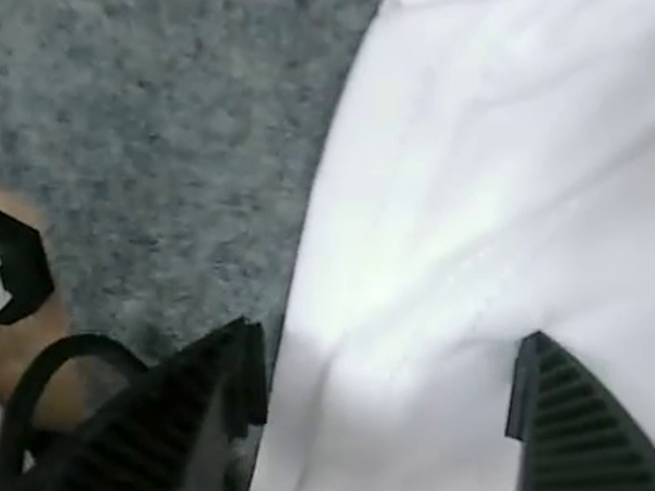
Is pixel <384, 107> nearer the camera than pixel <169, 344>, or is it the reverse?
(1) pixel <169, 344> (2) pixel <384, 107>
2
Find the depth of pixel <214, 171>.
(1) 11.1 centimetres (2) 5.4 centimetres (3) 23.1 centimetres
1
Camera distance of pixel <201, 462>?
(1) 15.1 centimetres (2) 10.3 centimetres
2
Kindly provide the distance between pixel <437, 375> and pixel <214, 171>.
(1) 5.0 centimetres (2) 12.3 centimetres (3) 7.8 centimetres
1
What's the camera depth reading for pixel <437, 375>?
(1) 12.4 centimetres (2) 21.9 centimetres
1
